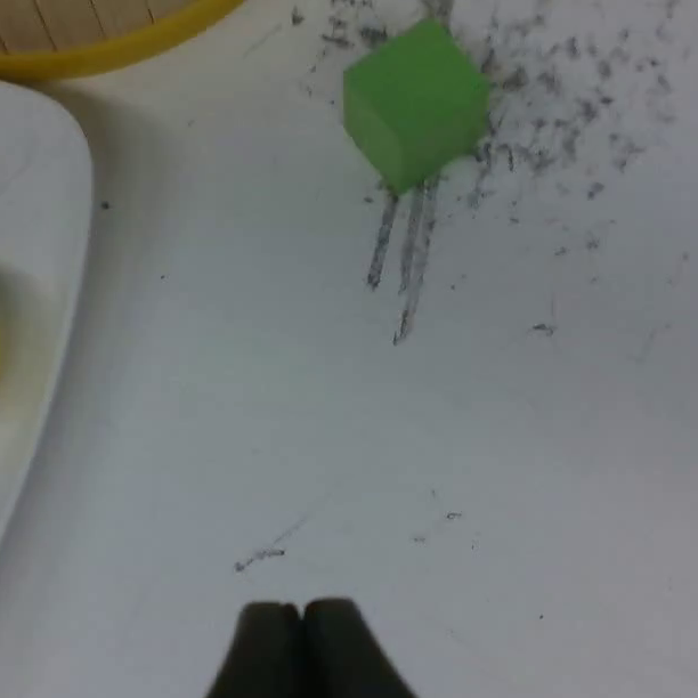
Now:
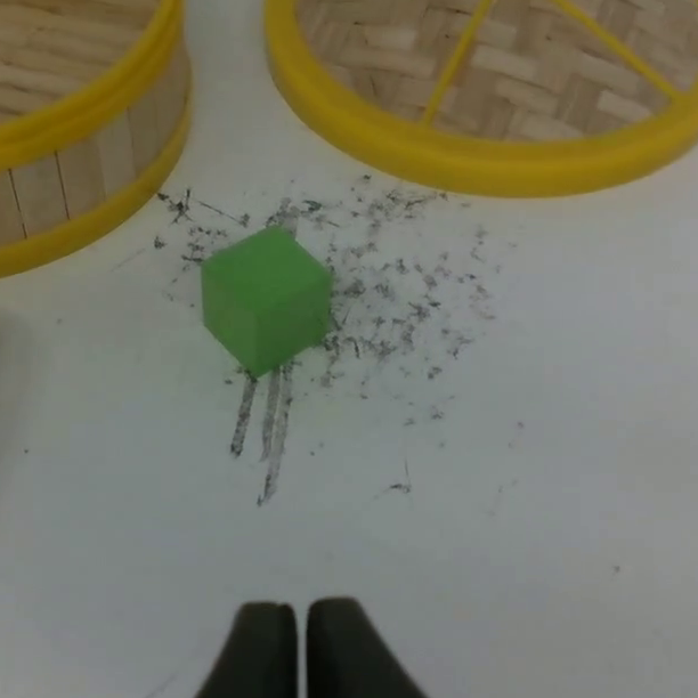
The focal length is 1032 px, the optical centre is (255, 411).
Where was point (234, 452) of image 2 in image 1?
[371, 283]
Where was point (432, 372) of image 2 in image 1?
[593, 189]
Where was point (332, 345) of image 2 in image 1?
[484, 154]
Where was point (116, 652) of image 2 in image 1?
[253, 492]
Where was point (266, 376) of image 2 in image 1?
[409, 194]
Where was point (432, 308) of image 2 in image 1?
[603, 106]
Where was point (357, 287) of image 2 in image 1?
[518, 78]
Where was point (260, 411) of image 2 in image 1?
[400, 235]
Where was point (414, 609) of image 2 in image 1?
[545, 463]
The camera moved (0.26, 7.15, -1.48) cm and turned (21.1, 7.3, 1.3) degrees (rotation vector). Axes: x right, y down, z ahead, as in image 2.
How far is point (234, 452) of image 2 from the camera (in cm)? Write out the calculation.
In image 1: (371, 283)
Lens distortion: small
With the camera's turn undone = (371, 283) rotated by (-21.1, -7.3, -1.3) degrees = (240, 668)
Disparity in y = 668 − 452 = 216 px
Pixels from centre = 668 − 411 = 257 px
Depth = (focal length × move down − pixels from centre × move ahead) / disparity = (1032 × 7.15 − 257 × (-1.48)) / 216 = (7378.8 − (-380.36)) / 216 = 7759.16 / 216 = 35.9 cm
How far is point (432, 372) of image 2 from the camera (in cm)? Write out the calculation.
In image 1: (593, 189)
Lens distortion: small
With the camera's turn undone = (593, 189) rotated by (-21.1, -7.3, -1.3) degrees = (448, 569)
Disparity in y = 569 − 372 = 197 px
Pixels from centre = 569 − 411 = 158 px
Depth = (focal length × move down − pixels from centre × move ahead) / disparity = (1032 × 7.15 − 158 × (-1.48)) / 197 = (7378.8 − (-233.84)) / 197 = 7612.64 / 197 = 38.6 cm
